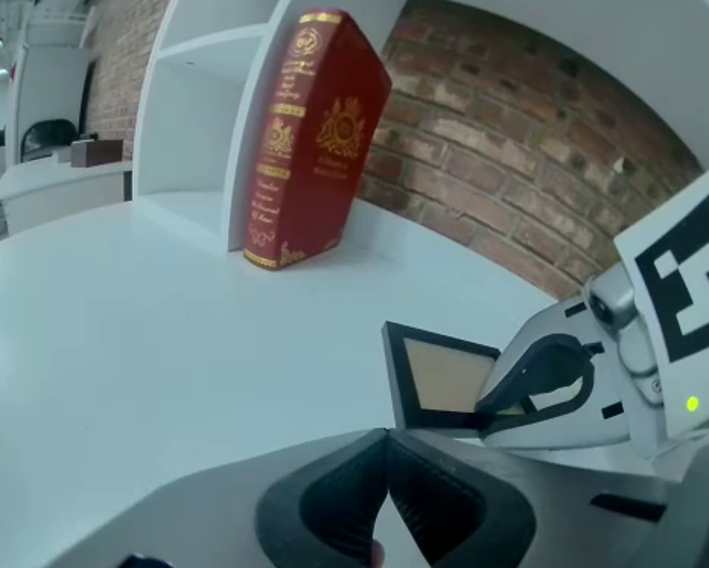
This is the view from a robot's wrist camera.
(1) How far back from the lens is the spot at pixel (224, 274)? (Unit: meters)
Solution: roughly 0.230 meters
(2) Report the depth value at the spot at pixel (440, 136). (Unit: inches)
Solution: roughly 15.6 inches
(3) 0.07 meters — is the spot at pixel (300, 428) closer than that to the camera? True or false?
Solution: false
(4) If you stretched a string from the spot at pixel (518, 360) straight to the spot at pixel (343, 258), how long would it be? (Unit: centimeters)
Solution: roughly 28.0 centimeters
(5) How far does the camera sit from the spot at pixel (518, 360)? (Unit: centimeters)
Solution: roughly 13.3 centimeters
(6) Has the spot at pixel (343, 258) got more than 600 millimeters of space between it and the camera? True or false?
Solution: false
